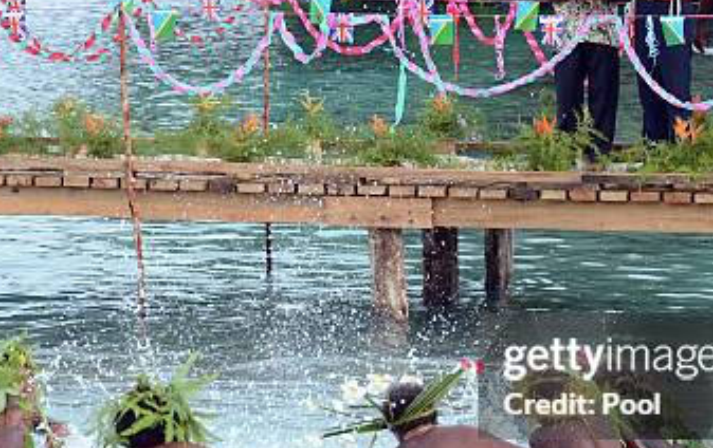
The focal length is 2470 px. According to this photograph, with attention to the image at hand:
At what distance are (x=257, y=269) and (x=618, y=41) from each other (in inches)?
186

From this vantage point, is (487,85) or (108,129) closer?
(108,129)

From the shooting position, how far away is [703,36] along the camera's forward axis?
17.2 meters

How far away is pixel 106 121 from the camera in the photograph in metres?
18.1

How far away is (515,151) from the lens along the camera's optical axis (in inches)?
685

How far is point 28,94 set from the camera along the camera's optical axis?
34.5m

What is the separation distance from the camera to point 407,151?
17.3 meters

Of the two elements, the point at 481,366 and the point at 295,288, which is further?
the point at 295,288

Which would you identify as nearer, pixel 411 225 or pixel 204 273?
pixel 411 225

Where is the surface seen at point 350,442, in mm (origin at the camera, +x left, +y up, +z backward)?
(36, -1242, -14015)

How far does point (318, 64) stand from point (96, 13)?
1505 centimetres

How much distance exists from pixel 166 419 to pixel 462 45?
1161 inches

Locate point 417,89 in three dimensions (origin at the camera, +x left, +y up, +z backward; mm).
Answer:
(-850, 1861, -34262)

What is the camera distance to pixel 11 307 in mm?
18861

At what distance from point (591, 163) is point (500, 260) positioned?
223 centimetres

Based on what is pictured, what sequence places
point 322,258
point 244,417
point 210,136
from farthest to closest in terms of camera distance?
point 322,258, point 210,136, point 244,417

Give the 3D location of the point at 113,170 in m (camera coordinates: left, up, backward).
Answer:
(1.70, 0.38, -17.24)

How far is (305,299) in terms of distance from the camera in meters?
18.9

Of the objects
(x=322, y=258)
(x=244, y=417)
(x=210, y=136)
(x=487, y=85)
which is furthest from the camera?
(x=487, y=85)

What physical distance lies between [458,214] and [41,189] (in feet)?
9.67

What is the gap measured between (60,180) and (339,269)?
3687mm

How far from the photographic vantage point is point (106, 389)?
15.8 metres

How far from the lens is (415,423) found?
11.1 meters
